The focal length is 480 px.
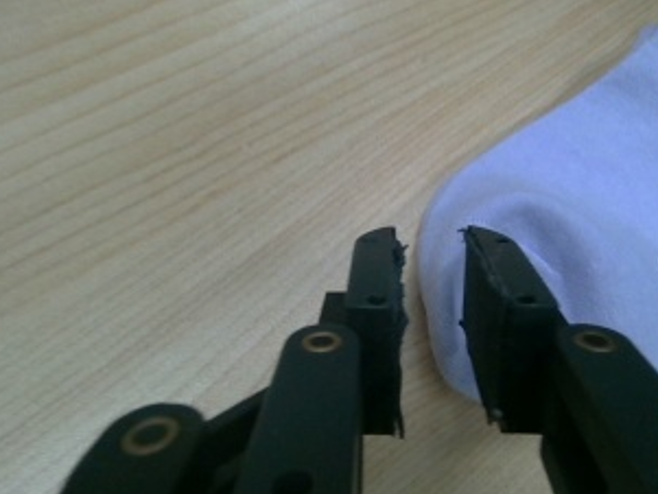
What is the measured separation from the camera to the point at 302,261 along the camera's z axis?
13.4 cm

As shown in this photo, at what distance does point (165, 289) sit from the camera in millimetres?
130

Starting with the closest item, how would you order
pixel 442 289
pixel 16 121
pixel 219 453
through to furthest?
pixel 219 453
pixel 442 289
pixel 16 121

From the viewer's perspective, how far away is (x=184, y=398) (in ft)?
0.394

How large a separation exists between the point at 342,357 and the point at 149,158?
0.104 meters

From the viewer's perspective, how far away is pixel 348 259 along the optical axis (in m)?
0.135

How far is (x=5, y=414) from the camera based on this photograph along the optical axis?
0.119 meters

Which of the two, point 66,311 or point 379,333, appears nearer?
point 379,333

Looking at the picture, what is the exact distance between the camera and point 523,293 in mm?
72

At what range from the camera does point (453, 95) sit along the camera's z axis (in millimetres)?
158

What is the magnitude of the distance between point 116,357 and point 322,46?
4.55 inches

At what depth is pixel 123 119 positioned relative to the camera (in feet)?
0.493

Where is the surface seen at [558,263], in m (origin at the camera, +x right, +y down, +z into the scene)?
(0.059, 0.004, 0.116)

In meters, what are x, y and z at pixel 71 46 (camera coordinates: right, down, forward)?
(-0.082, -0.064, 0.160)

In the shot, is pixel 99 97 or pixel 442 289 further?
pixel 99 97

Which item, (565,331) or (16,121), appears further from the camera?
(16,121)

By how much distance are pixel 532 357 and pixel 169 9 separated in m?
0.163

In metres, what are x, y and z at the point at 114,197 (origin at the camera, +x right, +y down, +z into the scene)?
(-0.060, -0.014, 0.140)

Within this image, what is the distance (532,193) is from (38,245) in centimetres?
13.3

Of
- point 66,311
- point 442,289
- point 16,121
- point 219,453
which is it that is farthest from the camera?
point 16,121

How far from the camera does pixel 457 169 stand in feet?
0.481

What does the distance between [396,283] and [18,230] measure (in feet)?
0.357

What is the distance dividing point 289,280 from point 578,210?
0.082m
